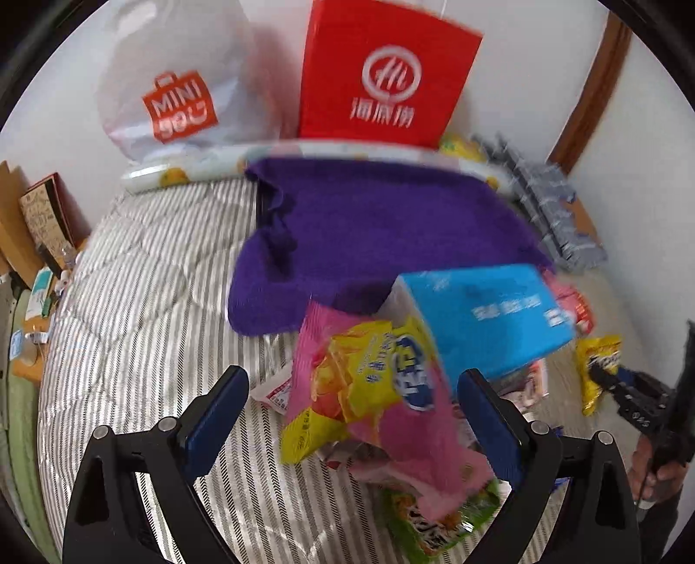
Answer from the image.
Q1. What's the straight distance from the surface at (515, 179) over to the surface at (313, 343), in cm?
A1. 48.2cm

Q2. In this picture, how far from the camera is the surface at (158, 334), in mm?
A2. 172mm

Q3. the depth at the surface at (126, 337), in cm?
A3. 16.2cm

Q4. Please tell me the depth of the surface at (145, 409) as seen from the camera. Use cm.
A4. 13.6cm

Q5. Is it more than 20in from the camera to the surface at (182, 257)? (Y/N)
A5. N

